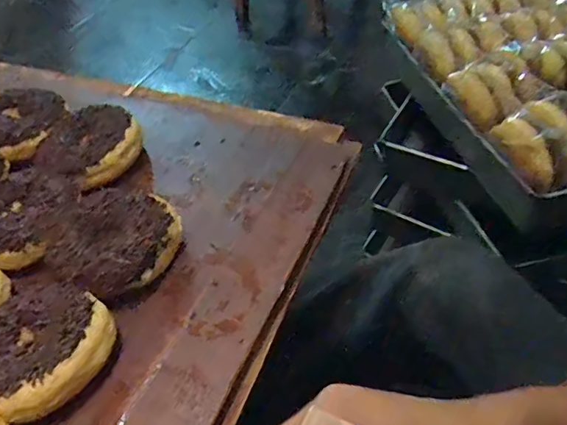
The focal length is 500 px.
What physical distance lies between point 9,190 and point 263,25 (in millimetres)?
1396

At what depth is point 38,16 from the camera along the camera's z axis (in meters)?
2.10

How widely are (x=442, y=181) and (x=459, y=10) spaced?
0.25 m

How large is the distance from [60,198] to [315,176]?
216 mm

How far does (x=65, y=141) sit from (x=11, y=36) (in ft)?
6.45

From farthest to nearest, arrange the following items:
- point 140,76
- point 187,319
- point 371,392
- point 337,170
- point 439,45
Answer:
point 140,76, point 439,45, point 337,170, point 187,319, point 371,392

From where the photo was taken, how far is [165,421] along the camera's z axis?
0.32 m

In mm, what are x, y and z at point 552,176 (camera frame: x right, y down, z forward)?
(272, -36, 497)

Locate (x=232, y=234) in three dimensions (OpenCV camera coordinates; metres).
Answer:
(-0.041, 0.018, 0.416)

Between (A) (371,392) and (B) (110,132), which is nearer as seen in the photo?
(A) (371,392)

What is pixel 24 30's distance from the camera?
2110 millimetres

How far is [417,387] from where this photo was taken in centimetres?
55.5

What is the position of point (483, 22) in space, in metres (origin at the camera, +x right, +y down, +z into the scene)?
(0.263, -0.250, 0.652)

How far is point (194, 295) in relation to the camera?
379 mm

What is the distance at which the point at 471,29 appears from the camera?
62.7 centimetres

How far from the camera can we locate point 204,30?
1770 millimetres

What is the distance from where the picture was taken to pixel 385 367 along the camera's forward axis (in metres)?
0.58

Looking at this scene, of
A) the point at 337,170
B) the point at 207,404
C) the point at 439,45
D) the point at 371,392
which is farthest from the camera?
the point at 439,45

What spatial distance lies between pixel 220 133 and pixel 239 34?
1329mm

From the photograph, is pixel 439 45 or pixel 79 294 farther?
pixel 439 45

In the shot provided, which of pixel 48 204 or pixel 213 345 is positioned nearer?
pixel 213 345

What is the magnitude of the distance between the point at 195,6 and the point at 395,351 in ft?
4.96

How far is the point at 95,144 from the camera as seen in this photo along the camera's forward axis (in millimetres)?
470
